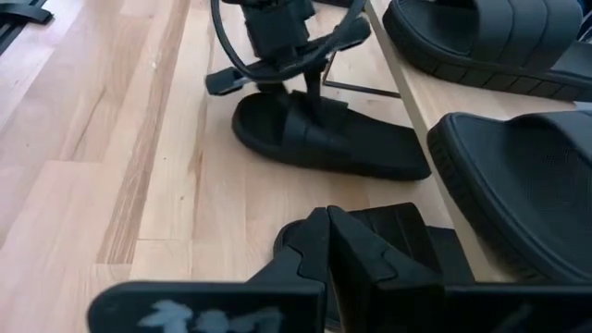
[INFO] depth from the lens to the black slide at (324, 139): 321 mm
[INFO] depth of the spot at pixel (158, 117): 359 mm
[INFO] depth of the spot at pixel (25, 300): 216 mm
